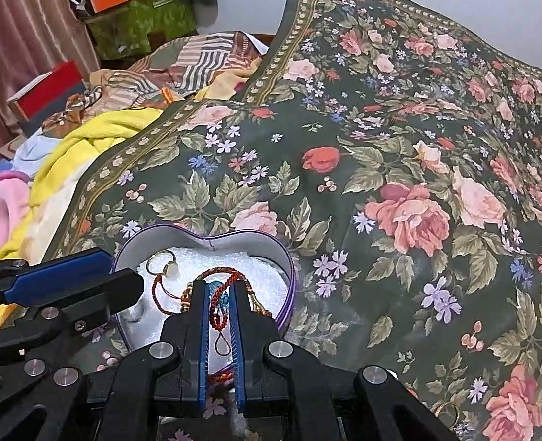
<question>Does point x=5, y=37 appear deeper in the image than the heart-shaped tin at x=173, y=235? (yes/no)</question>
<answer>Yes</answer>
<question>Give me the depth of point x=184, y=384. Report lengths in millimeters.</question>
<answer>From the lens, point x=184, y=384 is about 68 mm away.</answer>
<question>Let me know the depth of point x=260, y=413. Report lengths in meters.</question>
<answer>The camera sees point x=260, y=413 at a depth of 0.069 m.</answer>
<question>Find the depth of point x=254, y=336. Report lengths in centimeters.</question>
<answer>In this image, the depth of point x=254, y=336 is roughly 8.8 cm.</answer>
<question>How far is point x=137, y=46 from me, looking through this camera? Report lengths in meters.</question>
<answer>The camera sees point x=137, y=46 at a depth of 1.180 m.</answer>
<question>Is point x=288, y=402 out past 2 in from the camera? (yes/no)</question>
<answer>Yes</answer>
